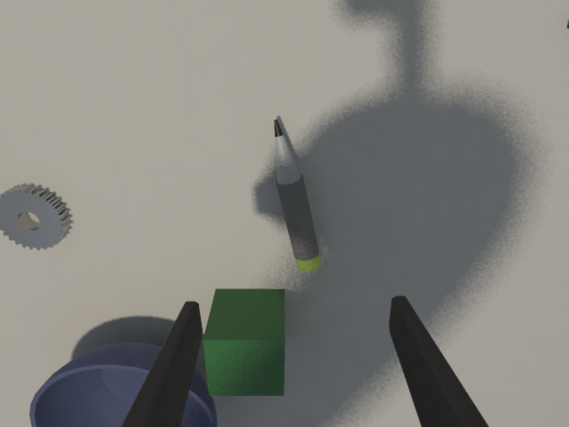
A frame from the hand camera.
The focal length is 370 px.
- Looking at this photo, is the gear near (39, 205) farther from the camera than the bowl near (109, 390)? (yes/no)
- No
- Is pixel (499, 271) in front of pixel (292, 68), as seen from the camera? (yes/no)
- No
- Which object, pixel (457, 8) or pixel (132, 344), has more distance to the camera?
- Pixel (132, 344)
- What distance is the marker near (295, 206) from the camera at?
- Approximately 0.194 m
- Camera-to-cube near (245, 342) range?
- Approximately 0.198 m
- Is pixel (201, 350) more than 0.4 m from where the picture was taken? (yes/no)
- No
